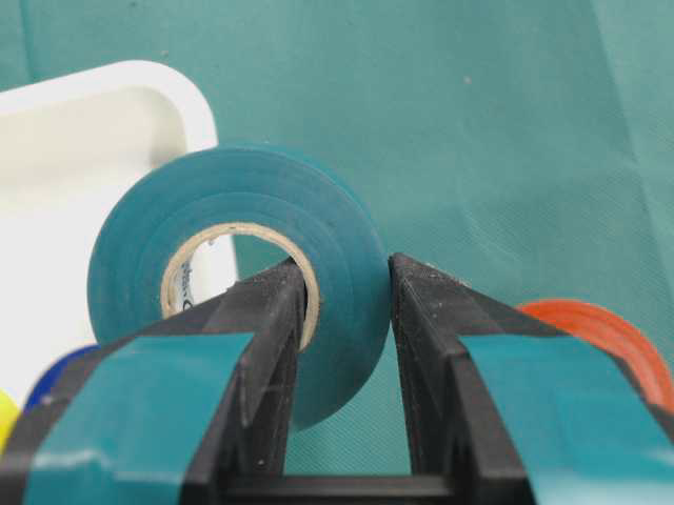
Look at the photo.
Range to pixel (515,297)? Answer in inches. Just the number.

10.0

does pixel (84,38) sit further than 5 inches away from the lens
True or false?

True

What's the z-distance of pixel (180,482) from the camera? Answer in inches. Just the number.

2.6

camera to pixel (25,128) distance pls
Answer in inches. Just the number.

10.4

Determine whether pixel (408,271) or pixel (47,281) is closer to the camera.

pixel (408,271)

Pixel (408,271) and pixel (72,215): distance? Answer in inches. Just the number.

8.0

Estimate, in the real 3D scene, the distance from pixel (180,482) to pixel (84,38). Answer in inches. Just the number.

11.0

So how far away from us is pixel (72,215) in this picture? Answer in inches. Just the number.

11.5

